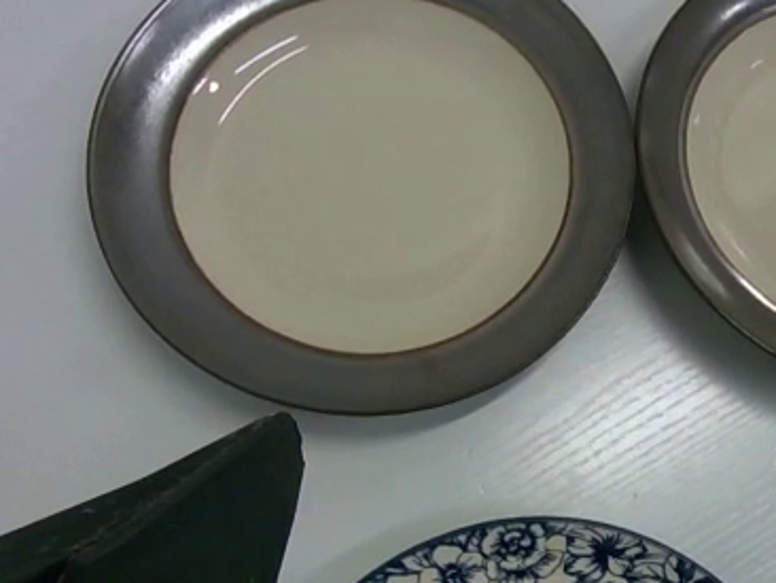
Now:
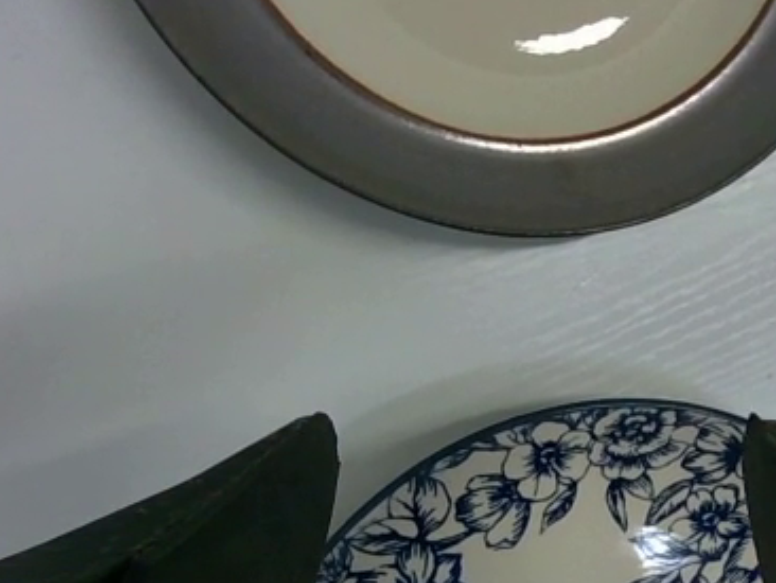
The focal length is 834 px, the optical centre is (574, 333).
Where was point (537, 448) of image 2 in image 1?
[442, 570]
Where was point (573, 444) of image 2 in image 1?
[470, 564]
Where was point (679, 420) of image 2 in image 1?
[546, 531]
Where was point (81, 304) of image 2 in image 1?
hidden
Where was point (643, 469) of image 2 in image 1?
[534, 579]
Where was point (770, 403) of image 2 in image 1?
[637, 514]
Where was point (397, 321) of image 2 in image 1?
[333, 496]
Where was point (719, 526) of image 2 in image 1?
out of view
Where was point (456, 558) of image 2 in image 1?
out of view
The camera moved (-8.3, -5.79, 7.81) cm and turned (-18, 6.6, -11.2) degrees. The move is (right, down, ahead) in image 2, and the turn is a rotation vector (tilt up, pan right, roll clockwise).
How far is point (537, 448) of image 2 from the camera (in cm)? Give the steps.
Same point in image 1: (442, 570)
Lens distortion: small
With the camera's turn undone = (442, 570) rotated by (18, -6.6, 11.2) degrees = (329, 267)
Parallax in x = 329 - 537 = -208 px
Pixels from centre = 329 - 574 = -245 px
Depth = (focal length * move right - pixels from centre * move ahead) / parallax = (834 * (-8.3) - (-245) * 7.81) / (-208) = (-6922.2 - (-1913.45)) / (-208) = -5008.75 / (-208) = 24.1 cm
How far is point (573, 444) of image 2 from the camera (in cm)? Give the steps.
Same point in image 1: (470, 564)
Lens distortion: small
With the camera's turn undone = (470, 564) rotated by (18, -6.6, 11.2) degrees = (358, 266)
Parallax in x = 358 - 573 = -215 px
Pixels from centre = 358 - 574 = -216 px
Depth = (focal length * move right - pixels from centre * move ahead) / parallax = (834 * (-8.3) - (-216) * 7.81) / (-215) = (-6922.2 - (-1686.96)) / (-215) = -5235.24 / (-215) = 24.3 cm
